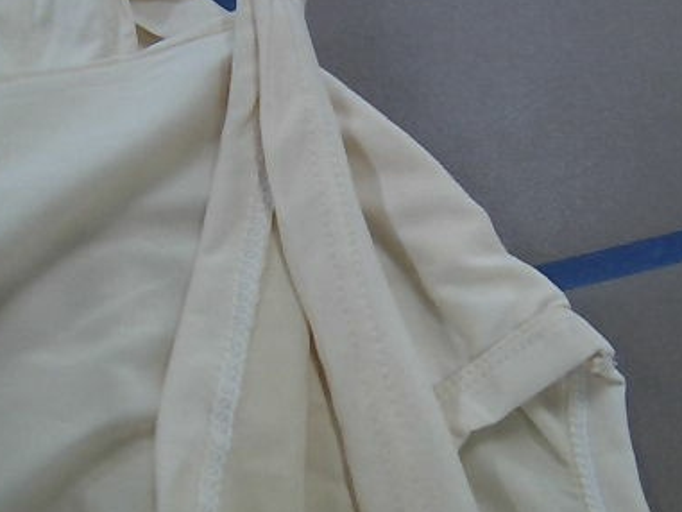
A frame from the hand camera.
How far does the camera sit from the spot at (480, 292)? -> 9.3 in
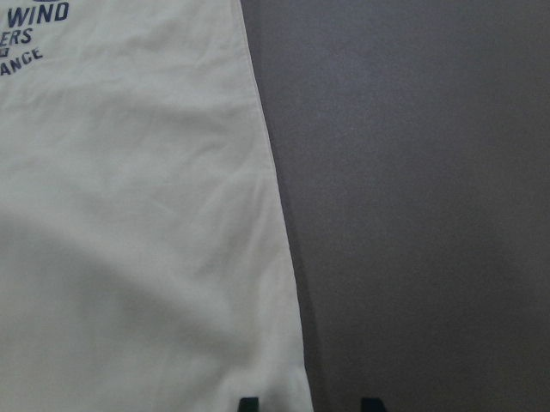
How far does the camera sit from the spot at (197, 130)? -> 8.4 in
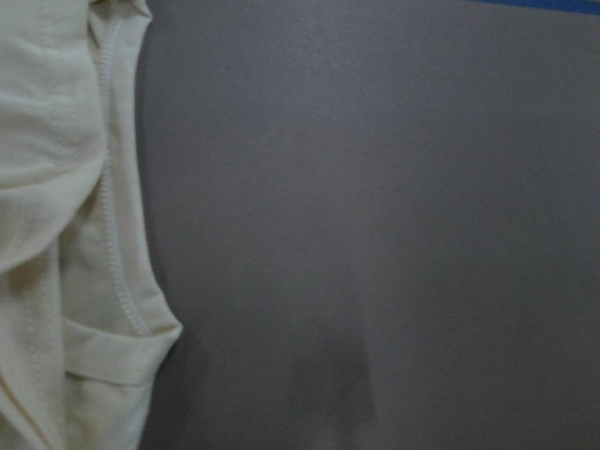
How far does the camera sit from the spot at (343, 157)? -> 8.6 in
